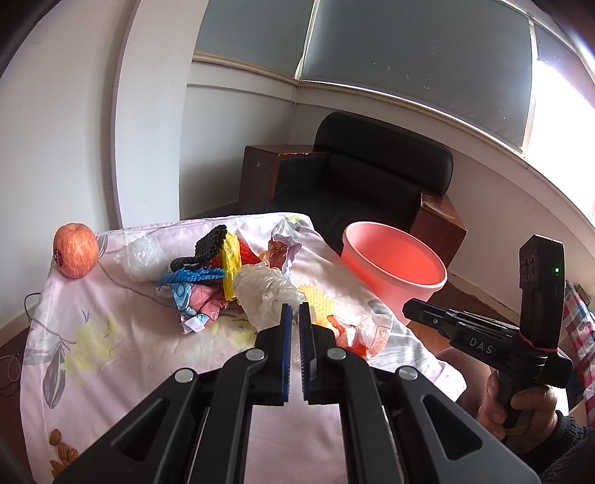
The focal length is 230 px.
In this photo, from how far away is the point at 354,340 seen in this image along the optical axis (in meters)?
0.200

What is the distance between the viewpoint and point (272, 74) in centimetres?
108.2

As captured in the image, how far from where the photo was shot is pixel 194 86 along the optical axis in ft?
2.643

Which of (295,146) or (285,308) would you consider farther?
(295,146)

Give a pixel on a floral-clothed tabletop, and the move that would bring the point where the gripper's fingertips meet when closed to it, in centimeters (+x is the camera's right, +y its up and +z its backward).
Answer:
(112, 335), offset (-20.8, -5.9, -5.4)

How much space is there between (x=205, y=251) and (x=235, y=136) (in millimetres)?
1221

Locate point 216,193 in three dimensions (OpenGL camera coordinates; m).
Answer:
(-0.491, 0.368, -1.325)

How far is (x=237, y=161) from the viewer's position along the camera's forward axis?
1338 millimetres

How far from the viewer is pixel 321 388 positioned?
2.60 inches

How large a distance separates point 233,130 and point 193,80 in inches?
17.37

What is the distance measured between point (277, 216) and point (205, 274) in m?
0.255

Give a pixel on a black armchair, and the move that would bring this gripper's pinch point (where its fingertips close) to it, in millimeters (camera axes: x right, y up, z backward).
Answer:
(372,179), offset (398, 415, -972)

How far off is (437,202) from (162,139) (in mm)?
1090

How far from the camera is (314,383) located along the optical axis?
0.068 metres

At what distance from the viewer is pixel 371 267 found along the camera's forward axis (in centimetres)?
34.1

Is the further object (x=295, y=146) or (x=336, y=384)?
(x=295, y=146)

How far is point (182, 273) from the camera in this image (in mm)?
213

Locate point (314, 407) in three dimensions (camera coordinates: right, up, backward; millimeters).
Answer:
(18, -148, -184)

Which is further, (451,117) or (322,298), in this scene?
(451,117)
